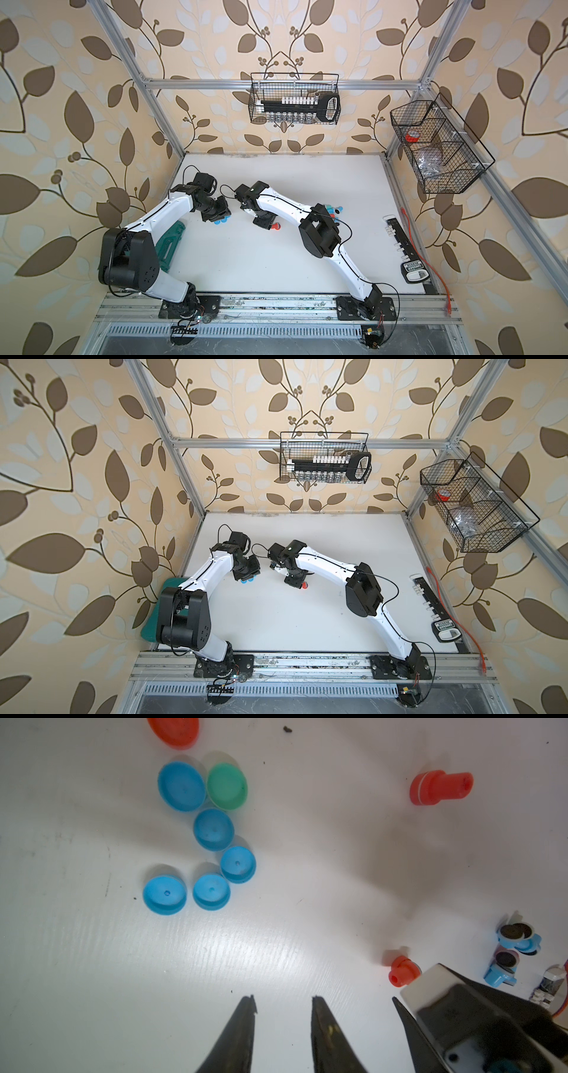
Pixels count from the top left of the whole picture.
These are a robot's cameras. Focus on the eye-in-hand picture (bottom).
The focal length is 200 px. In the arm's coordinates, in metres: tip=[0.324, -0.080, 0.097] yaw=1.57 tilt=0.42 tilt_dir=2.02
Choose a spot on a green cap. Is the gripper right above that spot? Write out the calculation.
Green cap: pixel (227, 785)
Going straight down, the gripper lands at: (247, 930)
Gap right in the picture ~ -0.008 m
Gap up in the picture ~ 0.102 m
Picture right, in the arm's axes = (cos(yaw), sin(yaw)) = (cos(1.57), sin(1.57)) = (0.001, 1.000)
Picture up, in the arm's axes = (-sin(yaw), cos(yaw)) = (-1.000, 0.001)
Move = gap right * picture right + gap up * picture up = -0.008 * (0.001, 1.000) + 0.102 * (-1.000, 0.001) = (-0.102, -0.008) m
Target = tip + move = (0.324, -0.080) + (-0.102, -0.008) = (0.222, -0.088) m
Length of the move = sqrt((-0.102)**2 + (-0.008)**2) = 0.102 m
Lined up (within 0.02 m)? 0.102 >= 0.02, so no
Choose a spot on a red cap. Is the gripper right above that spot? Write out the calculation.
Red cap: pixel (174, 729)
Going straight down, the gripper lands at: (247, 930)
Gap right in the picture ~ -0.036 m
Gap up in the picture ~ 0.127 m
Picture right, in the arm's axes = (cos(yaw), sin(yaw)) = (cos(1.57), sin(1.57)) = (0.001, 1.000)
Picture up, in the arm's axes = (-sin(yaw), cos(yaw)) = (-1.000, 0.001)
Move = gap right * picture right + gap up * picture up = -0.036 * (0.001, 1.000) + 0.127 * (-1.000, 0.001) = (-0.127, -0.036) m
Target = tip + move = (0.324, -0.080) + (-0.127, -0.036) = (0.197, -0.116) m
Length of the move = sqrt((-0.127)**2 + (-0.036)**2) = 0.132 m
Lined up (within 0.02 m)? 0.132 >= 0.02, so no
